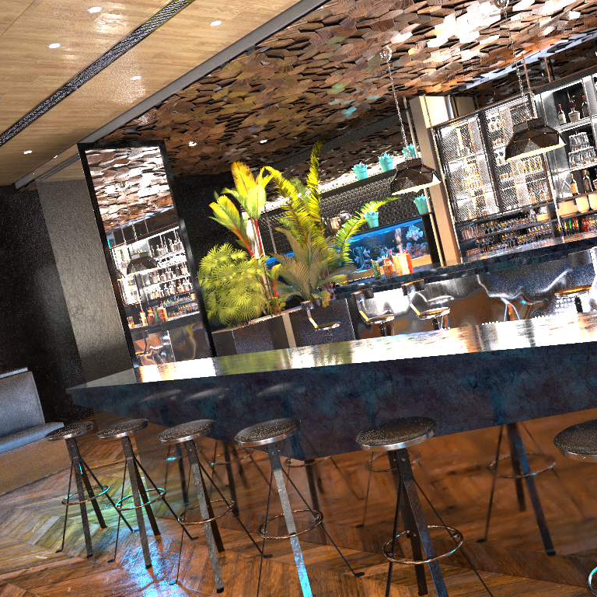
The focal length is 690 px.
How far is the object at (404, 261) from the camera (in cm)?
777.7
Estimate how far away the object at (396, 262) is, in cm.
811.6
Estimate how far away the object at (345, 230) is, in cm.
1211.0
